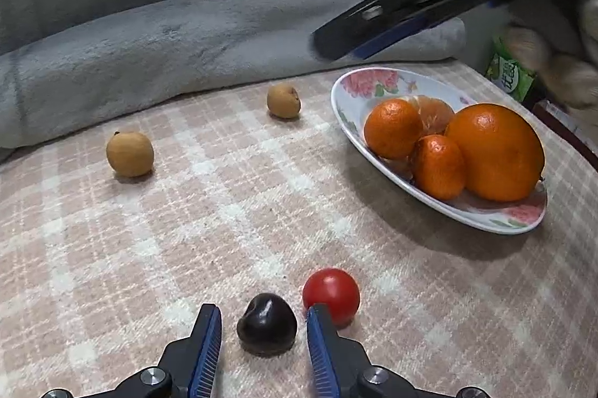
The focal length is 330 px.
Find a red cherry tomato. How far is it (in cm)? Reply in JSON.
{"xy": [331, 296], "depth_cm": 13.2}
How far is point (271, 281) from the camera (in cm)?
15.5
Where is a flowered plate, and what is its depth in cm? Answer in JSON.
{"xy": [507, 215], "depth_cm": 16.9}
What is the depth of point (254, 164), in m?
0.204
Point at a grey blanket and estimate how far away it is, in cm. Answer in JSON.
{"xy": [164, 32], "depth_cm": 20.5}
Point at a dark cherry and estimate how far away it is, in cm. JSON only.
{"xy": [267, 324], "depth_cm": 12.4}
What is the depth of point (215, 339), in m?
0.109
